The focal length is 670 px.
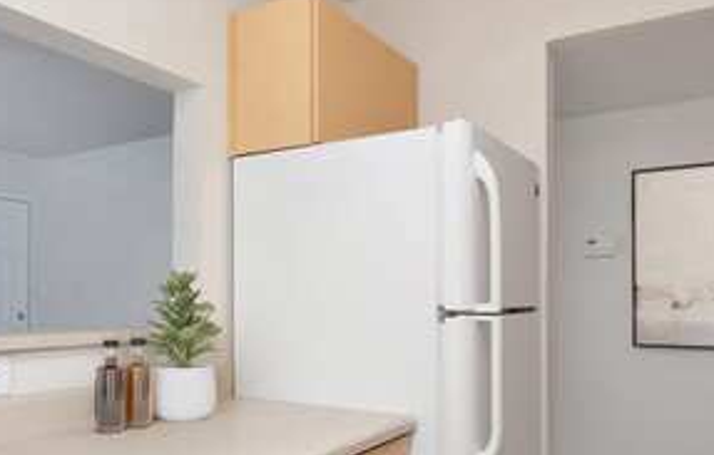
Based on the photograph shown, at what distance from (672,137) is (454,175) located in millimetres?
2090

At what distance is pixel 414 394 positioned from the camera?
68.0 inches

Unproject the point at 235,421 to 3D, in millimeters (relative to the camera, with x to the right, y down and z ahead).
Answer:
(-319, 500, 1641)

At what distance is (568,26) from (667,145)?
1.20 m

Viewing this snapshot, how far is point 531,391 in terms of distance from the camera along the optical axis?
219 cm

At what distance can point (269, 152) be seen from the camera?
204cm

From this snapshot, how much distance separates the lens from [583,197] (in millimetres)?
3553

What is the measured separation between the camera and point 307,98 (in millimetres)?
2016

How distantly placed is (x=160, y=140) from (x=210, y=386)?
12.3 feet

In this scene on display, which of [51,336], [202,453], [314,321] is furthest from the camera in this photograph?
[314,321]

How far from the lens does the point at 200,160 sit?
2022mm

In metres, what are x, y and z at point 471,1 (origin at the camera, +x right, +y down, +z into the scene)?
(0.39, -0.82, 2.67)

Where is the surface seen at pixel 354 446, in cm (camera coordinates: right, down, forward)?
(-1, 48, 143)

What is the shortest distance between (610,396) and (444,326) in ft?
6.74

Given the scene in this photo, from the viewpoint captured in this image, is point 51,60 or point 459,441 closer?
point 459,441

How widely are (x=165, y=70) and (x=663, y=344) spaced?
2597mm

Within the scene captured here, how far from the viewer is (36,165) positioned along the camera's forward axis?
18.4ft

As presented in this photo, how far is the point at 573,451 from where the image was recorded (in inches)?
135

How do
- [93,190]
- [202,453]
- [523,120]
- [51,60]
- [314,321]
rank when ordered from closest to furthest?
[202,453] → [314,321] → [523,120] → [51,60] → [93,190]

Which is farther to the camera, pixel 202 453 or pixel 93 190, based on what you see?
pixel 93 190

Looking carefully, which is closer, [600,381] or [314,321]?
[314,321]

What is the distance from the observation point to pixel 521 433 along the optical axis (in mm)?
2061

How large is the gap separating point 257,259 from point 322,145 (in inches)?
15.2
